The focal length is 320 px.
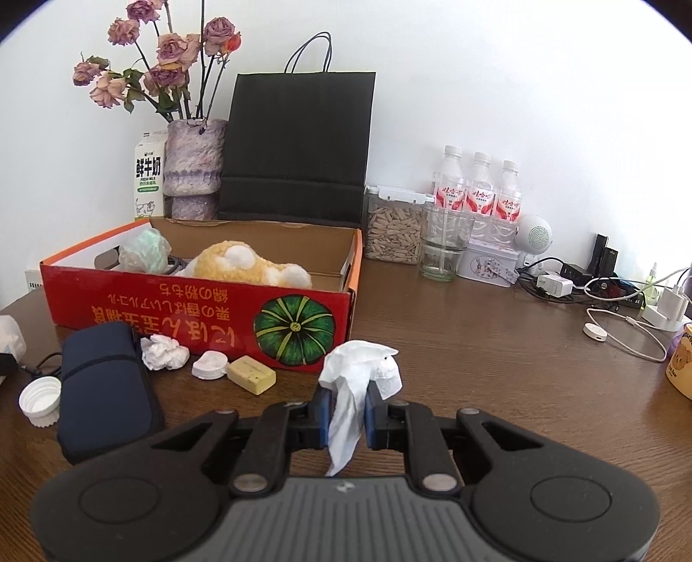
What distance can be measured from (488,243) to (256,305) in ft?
1.421

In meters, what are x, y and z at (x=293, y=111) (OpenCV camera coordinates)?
(-0.087, -0.328, 0.447)

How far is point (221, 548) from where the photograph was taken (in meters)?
0.036

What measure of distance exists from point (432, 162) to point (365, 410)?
1.866ft

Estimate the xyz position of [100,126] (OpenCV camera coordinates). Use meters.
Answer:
(-0.641, -0.484, 0.539)

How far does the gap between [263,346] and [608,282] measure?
2.366 ft

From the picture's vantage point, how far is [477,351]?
0.966 feet

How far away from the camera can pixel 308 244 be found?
41.5 centimetres

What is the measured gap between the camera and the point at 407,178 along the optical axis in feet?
1.876

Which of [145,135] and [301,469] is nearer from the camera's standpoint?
[301,469]

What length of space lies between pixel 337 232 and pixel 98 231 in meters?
0.722

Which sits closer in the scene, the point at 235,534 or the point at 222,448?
the point at 235,534

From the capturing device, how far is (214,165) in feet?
1.638

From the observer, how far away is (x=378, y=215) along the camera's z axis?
50.4 cm

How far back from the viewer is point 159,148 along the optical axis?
0.488 meters

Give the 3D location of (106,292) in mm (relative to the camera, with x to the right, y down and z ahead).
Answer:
(-201, -17, 214)

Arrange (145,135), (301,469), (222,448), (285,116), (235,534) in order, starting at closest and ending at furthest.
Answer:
(235,534)
(222,448)
(301,469)
(285,116)
(145,135)

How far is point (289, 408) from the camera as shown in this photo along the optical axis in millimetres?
94

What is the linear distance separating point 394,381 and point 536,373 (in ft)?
0.702

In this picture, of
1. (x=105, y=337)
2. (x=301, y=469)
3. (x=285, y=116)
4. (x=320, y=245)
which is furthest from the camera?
(x=285, y=116)

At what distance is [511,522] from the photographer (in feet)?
0.131

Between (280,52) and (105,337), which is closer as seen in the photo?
(105,337)

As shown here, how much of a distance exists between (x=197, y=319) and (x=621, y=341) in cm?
54.5
